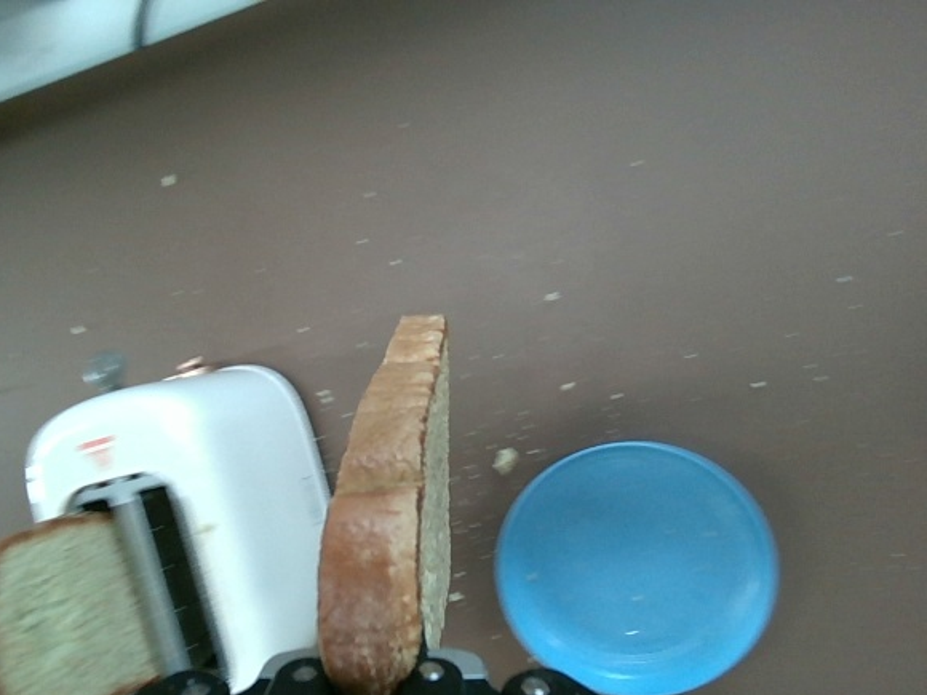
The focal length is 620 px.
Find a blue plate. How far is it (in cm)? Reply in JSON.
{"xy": [636, 558], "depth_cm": 47.5}
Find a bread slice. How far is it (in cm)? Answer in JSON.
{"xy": [51, 635], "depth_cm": 32.9}
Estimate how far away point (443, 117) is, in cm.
47.1
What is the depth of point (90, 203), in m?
0.530
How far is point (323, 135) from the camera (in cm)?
48.8
